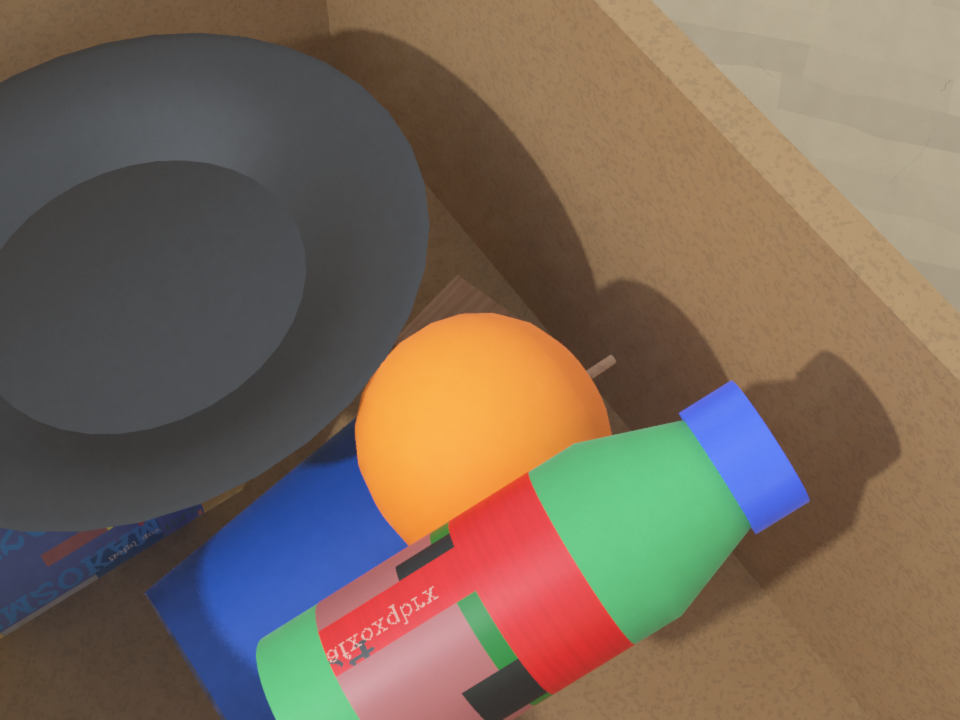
Let me know the depth of the bottle seen at 538,576. [inches] Leave out the unit.
Answer: 11.5
Find the depth of the plate seen at 189,270. [inches] Leave out the unit.
Answer: 15.5
The spot at 499,39 vs the spot at 421,416: how much deeper into the scene is the first (inches)? Leave out the unit.
Answer: 3.2
the spot at 105,394 or the spot at 903,12 nearer to camera
Answer: spot at 105,394
From this vantage point, how far off is the spot at 832,358 (inches)? Leave out the unit.
Answer: 13.7
Work out how far the spot at 228,285 is from the camera's viewpoint. [inches] Leave out the unit.
Answer: 15.3
